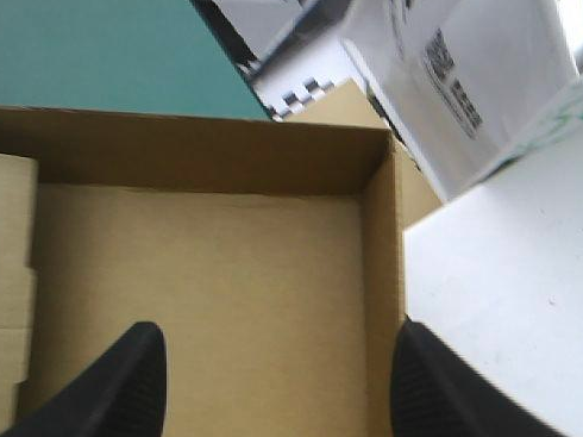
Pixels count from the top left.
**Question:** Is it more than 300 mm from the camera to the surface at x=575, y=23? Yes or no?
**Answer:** Yes.

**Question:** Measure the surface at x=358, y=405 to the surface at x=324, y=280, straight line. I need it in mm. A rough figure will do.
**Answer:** 78 mm.

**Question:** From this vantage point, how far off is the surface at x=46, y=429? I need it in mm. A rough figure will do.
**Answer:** 79 mm.

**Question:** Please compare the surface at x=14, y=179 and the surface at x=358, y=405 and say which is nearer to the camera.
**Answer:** The surface at x=14, y=179.

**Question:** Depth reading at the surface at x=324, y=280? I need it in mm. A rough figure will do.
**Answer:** 380 mm.

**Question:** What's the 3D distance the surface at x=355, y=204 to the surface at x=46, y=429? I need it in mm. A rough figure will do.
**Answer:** 322 mm.

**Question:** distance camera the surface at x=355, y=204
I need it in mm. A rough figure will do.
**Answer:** 390 mm.

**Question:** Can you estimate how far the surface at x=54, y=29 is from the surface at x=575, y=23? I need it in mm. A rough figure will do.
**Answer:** 369 mm.

